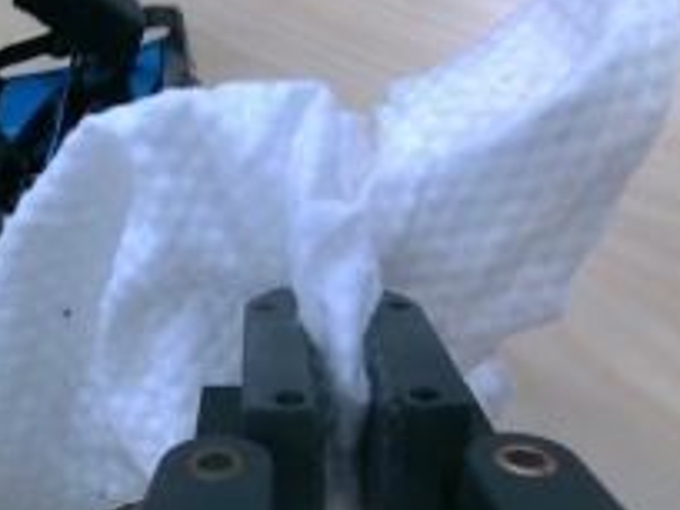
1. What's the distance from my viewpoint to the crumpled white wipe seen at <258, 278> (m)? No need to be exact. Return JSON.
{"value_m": 0.09}
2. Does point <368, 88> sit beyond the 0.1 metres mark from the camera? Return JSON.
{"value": true}
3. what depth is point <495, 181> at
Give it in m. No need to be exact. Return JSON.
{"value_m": 0.09}
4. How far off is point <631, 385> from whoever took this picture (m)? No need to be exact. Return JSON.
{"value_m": 0.15}
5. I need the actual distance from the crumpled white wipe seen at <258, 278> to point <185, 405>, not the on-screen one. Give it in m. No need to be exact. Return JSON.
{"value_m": 0.02}
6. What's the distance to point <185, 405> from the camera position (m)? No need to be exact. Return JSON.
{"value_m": 0.10}
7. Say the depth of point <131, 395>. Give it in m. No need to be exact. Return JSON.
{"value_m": 0.10}
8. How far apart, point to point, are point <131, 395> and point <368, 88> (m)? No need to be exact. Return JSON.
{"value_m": 0.15}
